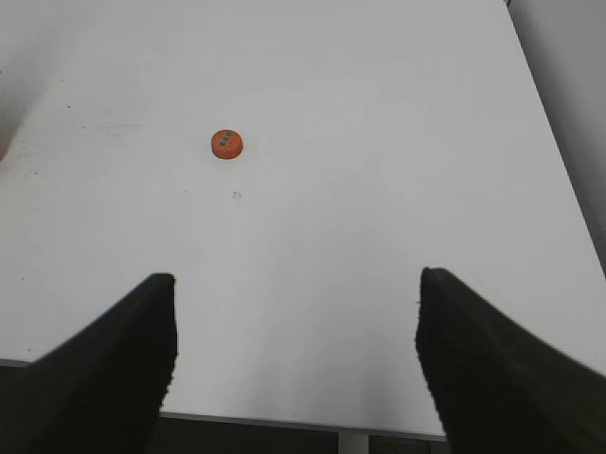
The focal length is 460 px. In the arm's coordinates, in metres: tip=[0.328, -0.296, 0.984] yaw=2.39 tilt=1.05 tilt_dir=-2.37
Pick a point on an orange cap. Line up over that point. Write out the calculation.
Orange cap: pixel (228, 146)
Where the gripper would land: (265, 449)
Error right in the image ≈ -0.042 m
Error up in the image ≈ 0.248 m
Image right, in the arm's axes = (cos(yaw), sin(yaw)) = (cos(2.39), sin(2.39)) = (-0.731, 0.683)
Image up, in the arm's axes = (-sin(yaw), cos(yaw)) = (-0.683, -0.731)
Move = error right × image right + error up × image up = -0.042 × (-0.731, 0.683) + 0.248 × (-0.683, -0.731) = (-0.139, -0.210) m
Target = tip + move = (0.328, -0.296) + (-0.139, -0.210) = (0.189, -0.506) m
Distance to move = √((-0.139)² + (-0.210)²) = 0.252 m
Lined up to begin with (within 0.02 m)? 0.252 ≥ 0.02, so no
